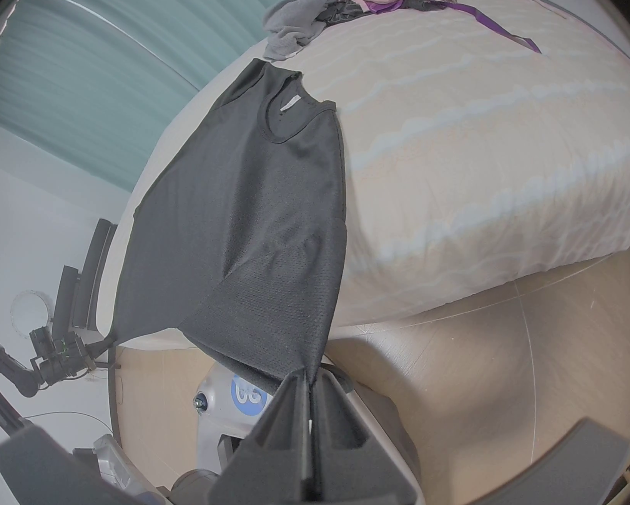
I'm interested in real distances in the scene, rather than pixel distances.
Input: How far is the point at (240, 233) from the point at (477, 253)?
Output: Approximately 19.9 centimetres.
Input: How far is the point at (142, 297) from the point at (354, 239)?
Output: Approximately 35.8 centimetres.
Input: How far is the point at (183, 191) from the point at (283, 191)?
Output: Approximately 22.8 centimetres.
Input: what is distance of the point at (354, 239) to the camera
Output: That's 13.5 centimetres.
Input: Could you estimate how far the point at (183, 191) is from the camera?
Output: Looks like 28.4 centimetres.
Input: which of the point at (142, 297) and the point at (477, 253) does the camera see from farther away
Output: The point at (142, 297) sits farther back.
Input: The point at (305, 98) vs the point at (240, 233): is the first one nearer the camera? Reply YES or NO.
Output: NO
